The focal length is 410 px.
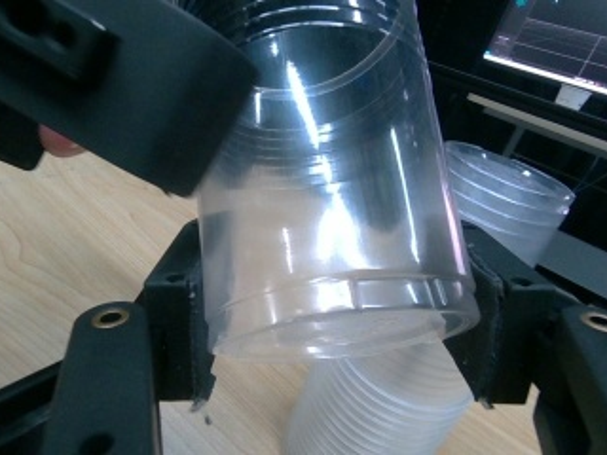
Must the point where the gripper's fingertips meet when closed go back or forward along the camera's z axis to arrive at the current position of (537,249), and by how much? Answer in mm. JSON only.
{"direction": "forward", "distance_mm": 40}

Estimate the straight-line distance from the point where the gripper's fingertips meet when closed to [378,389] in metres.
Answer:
0.09

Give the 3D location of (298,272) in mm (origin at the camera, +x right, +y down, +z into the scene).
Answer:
(-1, 8, 70)

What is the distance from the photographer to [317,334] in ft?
0.25

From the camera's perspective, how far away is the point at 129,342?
2.46 inches

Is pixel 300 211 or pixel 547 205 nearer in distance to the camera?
pixel 300 211

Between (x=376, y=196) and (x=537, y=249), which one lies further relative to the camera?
(x=537, y=249)

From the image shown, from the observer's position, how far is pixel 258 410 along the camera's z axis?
0.25 m

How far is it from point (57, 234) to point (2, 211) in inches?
2.09

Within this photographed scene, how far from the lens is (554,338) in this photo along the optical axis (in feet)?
0.24

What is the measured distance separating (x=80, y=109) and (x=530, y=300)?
0.08 metres

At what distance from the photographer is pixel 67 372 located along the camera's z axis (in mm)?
55

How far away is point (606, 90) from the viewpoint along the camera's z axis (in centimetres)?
118.5

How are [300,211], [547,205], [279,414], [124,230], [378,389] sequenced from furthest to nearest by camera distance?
[124,230]
[279,414]
[378,389]
[547,205]
[300,211]

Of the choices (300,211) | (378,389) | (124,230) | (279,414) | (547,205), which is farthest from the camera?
(124,230)

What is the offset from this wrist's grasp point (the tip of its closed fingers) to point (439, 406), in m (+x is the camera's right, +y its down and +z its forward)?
(0.051, 0.064, 0.055)

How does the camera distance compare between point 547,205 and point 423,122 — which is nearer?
point 423,122

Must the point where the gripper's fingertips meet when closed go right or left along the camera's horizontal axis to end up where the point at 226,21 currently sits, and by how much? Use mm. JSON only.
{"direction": "left", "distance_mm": 19}

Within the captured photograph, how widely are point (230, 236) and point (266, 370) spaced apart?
22.1cm

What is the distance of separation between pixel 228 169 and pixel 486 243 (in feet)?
0.20

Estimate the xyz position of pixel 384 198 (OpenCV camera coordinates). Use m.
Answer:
(0.014, -0.005, 0.074)

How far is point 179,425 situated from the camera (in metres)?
0.22

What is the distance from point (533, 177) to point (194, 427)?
8.14 inches

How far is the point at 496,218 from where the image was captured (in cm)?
14.3

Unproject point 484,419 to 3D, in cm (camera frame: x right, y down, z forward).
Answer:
(13.0, 13.9, 30.1)

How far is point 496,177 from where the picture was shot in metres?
0.14
